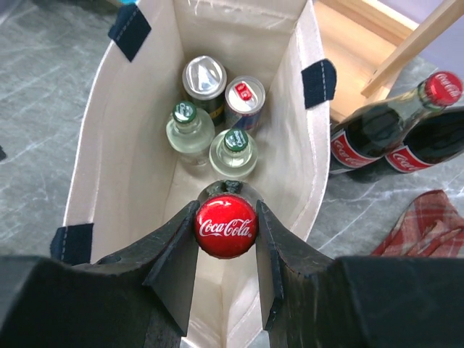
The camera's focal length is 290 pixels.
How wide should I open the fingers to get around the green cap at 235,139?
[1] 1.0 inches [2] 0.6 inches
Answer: 1
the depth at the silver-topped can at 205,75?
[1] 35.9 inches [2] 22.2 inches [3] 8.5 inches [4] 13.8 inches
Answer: 4
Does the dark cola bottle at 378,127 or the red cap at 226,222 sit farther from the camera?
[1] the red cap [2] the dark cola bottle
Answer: 2
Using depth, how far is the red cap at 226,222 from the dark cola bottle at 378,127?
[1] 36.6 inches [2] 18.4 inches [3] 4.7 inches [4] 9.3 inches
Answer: 4
